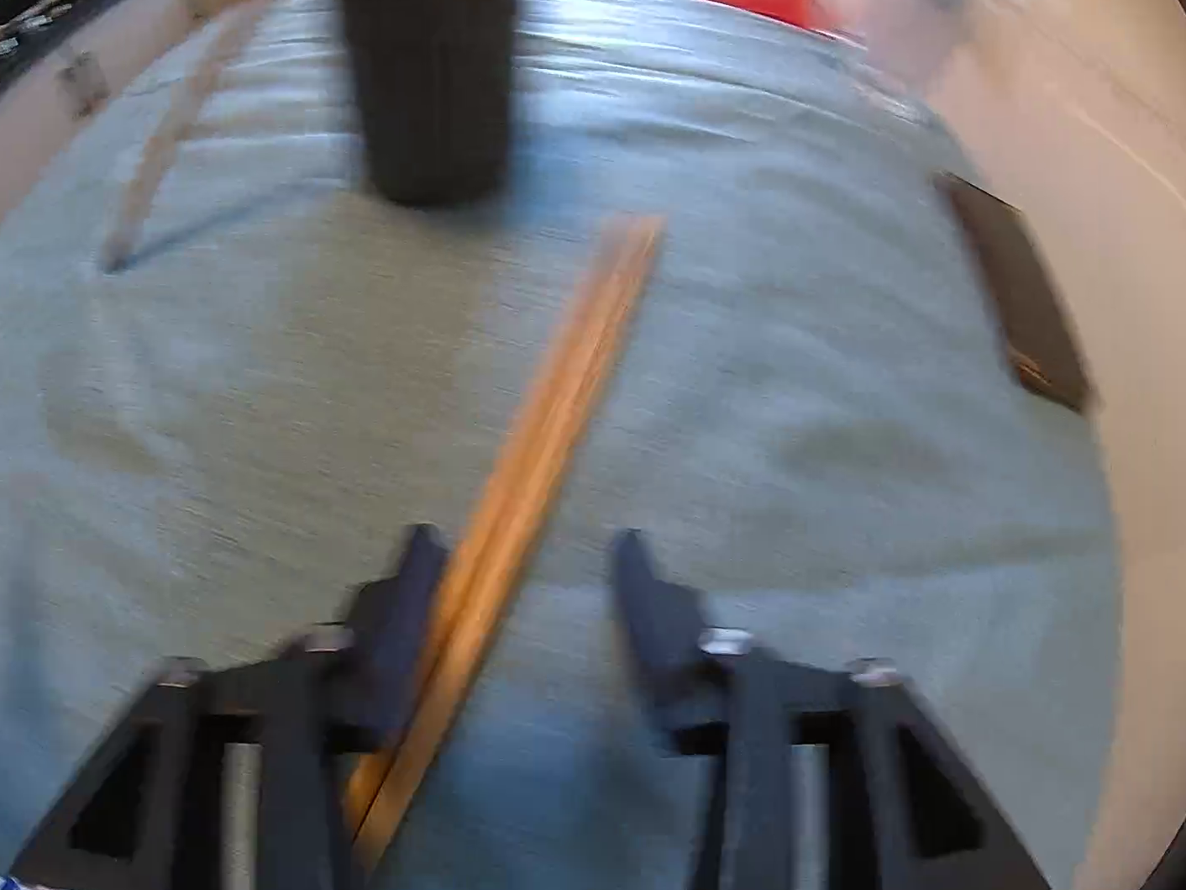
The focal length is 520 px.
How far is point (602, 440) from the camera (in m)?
0.14
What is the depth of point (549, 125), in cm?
21.2
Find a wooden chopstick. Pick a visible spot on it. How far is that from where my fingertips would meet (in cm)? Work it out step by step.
Where the fingertips would meet: pixel (528, 549), depth ≈ 12.9 cm
Wooden chopstick: pixel (484, 568), depth ≈ 12.2 cm
Ahead = object depth - fingertip depth = 12.2 - 12.9 = -0.7 cm
Right of the fingertips ≈ -1.1 cm
Down from the fingertips ≈ 0.3 cm
Straight-line distance = √(ahead² + right² + down²) = √((-0.7)² + (-1.1)² + 0.3²) = 1.3 cm
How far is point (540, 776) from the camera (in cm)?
9.9
